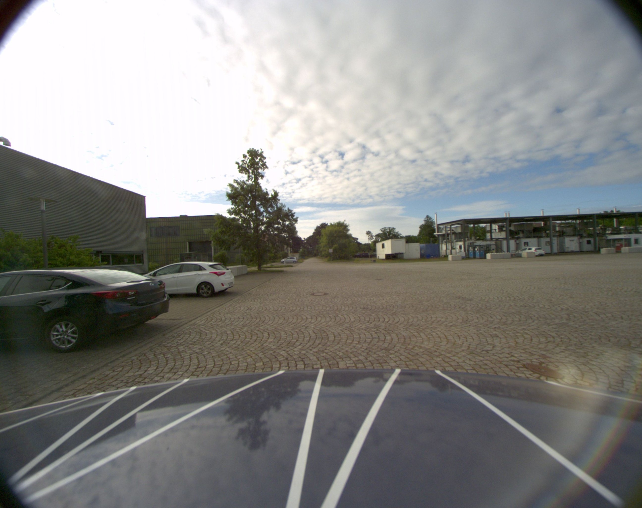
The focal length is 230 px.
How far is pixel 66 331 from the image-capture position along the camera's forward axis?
379 cm

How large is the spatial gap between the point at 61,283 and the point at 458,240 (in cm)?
4934

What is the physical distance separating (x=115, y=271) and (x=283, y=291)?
19.2 meters

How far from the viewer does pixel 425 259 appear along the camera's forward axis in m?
40.6

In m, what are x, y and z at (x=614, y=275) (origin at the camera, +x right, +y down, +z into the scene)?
(15.27, 1.00, 11.78)

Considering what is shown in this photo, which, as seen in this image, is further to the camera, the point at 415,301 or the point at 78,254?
the point at 78,254

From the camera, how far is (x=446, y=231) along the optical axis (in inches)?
1760

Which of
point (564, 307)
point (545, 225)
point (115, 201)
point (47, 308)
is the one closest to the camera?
point (47, 308)

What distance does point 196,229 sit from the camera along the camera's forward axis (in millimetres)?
44311

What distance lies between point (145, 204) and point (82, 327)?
26651 millimetres

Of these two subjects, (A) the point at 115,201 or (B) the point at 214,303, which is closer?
(B) the point at 214,303

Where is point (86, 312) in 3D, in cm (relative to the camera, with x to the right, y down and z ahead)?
(-406, 96, 387)

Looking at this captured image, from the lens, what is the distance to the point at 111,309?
4.01 meters

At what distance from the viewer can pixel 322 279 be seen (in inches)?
696

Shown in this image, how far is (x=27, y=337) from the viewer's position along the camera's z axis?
12.4ft

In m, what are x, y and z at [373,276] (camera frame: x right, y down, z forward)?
(4.28, 1.72, 18.92)

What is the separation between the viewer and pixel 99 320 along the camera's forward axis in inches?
153

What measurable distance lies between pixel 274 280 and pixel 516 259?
1530 inches

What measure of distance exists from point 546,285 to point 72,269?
72.3ft

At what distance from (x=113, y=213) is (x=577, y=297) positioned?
31146mm

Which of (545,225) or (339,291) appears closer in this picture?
(339,291)

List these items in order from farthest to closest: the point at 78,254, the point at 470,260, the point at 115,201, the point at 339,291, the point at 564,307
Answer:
the point at 470,260 > the point at 115,201 > the point at 78,254 > the point at 339,291 > the point at 564,307

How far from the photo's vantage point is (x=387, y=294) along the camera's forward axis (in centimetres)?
995
